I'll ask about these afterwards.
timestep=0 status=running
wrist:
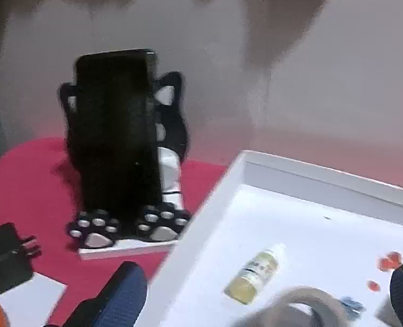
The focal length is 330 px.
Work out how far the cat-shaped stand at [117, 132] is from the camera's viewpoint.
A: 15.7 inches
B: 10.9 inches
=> B
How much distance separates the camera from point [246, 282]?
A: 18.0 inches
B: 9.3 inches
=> B
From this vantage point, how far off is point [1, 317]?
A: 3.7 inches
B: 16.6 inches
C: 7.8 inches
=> C
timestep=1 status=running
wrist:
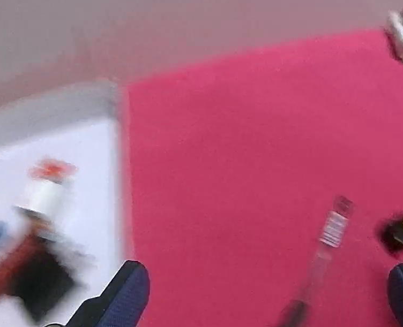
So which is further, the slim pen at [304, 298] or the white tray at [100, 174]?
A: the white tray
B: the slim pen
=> A
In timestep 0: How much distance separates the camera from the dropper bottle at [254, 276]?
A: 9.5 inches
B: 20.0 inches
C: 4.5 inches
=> A
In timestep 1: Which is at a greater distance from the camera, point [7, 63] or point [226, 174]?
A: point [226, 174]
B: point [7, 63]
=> B
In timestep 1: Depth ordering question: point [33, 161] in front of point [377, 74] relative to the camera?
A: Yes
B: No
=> A
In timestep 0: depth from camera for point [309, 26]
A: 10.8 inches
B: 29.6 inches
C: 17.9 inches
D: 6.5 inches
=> A
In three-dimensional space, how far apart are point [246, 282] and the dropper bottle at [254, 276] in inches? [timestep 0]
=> 0.3 inches.
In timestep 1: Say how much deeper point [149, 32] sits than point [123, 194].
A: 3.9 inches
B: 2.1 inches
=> A
